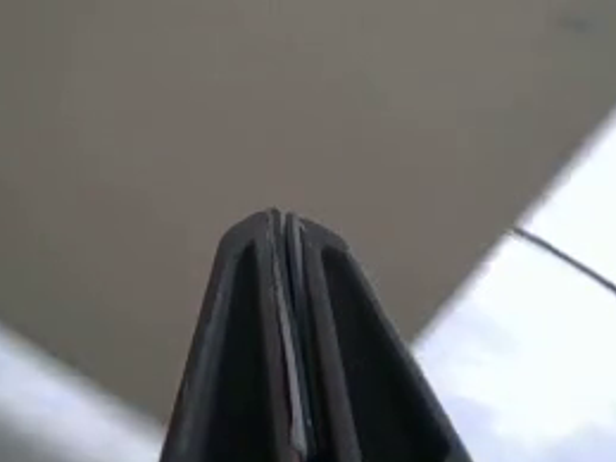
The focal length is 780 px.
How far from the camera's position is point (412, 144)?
0.43 metres

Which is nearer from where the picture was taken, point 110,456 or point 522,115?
point 522,115

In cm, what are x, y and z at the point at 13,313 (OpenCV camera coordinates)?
(-25.6, 7.1, 64.8)

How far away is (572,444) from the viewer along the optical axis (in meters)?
1.00

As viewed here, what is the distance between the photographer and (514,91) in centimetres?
39.5

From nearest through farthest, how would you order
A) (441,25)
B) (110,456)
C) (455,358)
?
(441,25)
(110,456)
(455,358)

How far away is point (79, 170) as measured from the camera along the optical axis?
1.693 ft

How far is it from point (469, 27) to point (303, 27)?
0.08 metres

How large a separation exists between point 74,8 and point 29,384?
432 mm

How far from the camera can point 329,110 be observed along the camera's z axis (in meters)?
0.43

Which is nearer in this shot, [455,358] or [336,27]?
[336,27]

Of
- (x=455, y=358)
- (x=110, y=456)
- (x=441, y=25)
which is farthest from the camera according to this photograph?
(x=455, y=358)

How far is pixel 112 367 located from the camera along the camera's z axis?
0.66m

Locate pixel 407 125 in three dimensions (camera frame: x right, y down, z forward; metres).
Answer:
(0.052, -0.056, 0.424)

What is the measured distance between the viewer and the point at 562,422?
3.350 ft

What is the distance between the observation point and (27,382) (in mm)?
736

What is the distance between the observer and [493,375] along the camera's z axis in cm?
101.4

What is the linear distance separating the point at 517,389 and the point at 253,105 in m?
0.71

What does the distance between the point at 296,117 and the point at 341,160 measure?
0.04m

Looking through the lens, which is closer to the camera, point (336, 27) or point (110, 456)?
point (336, 27)

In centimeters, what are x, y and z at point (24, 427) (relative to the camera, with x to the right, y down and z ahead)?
(-27.1, 18.8, 70.8)

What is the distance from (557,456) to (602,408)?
0.14 metres

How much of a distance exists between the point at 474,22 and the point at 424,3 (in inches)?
0.98
